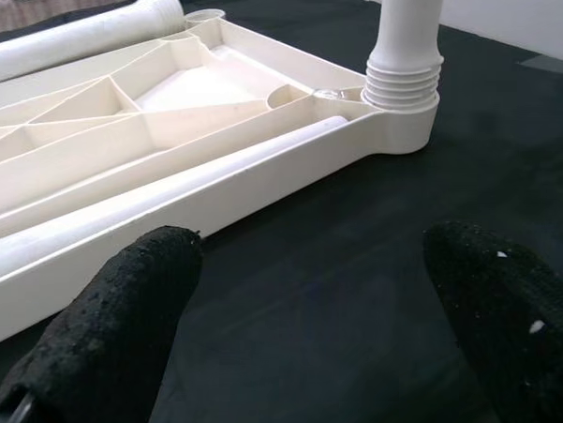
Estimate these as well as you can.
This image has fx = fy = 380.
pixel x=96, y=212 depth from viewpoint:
20 cm.
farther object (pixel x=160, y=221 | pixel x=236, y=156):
Pixel x=236, y=156.
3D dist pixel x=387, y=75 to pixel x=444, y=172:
8 cm.
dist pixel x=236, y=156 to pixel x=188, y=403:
14 cm.
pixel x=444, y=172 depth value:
26 cm.
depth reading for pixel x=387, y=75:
24 cm.
